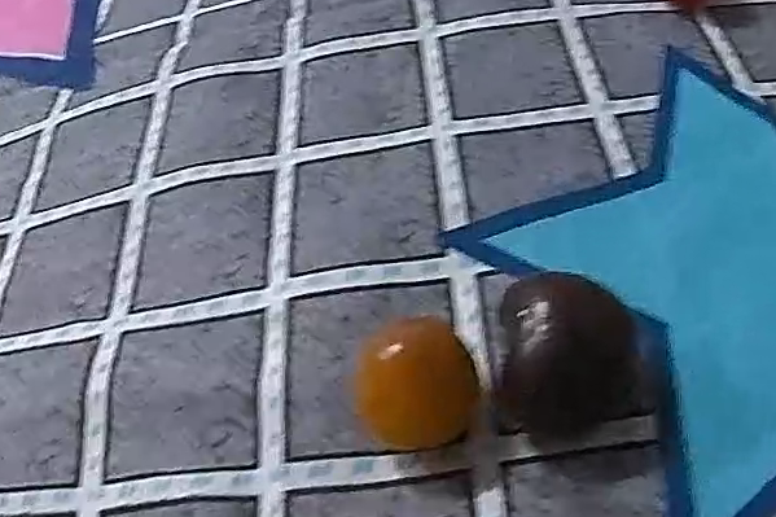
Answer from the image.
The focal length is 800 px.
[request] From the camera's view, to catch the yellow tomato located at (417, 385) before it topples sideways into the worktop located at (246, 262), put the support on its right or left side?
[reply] left
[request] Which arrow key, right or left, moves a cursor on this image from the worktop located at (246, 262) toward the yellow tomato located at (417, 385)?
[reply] right
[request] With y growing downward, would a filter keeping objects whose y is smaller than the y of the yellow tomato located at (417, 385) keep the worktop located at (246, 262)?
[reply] yes
